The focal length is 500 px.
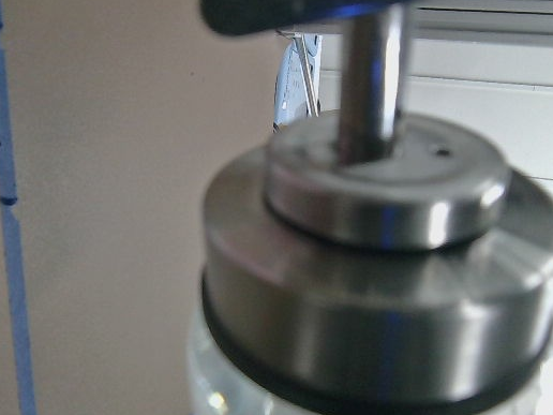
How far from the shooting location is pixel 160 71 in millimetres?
346

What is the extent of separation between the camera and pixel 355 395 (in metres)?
0.191

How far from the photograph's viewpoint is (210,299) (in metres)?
0.226

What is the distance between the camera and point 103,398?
0.339m

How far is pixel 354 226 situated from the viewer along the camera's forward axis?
199 millimetres

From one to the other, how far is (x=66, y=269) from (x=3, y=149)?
0.082 metres

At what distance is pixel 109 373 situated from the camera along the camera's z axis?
34.1cm

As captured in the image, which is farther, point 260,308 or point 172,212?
point 172,212

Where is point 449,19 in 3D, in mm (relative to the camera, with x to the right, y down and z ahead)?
(175, -190, 490)

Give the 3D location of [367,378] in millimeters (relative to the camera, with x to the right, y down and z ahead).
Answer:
(34, 64, 188)

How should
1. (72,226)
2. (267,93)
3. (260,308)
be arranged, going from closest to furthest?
1. (260,308)
2. (72,226)
3. (267,93)

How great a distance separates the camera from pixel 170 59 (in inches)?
14.08

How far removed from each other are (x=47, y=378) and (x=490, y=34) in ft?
1.568

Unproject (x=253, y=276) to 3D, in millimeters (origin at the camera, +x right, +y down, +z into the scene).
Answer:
(-9, 27, 196)

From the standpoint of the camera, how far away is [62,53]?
256mm

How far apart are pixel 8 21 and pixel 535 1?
0.456m

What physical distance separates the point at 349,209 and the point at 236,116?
1.030 feet

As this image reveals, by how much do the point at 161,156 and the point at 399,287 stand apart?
23.1cm

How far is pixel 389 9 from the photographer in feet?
0.572

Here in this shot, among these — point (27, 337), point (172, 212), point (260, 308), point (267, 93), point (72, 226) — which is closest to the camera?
point (260, 308)

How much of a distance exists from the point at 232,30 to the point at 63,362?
224mm

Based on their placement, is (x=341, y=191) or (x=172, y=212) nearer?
(x=341, y=191)

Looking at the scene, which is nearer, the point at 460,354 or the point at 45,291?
the point at 460,354
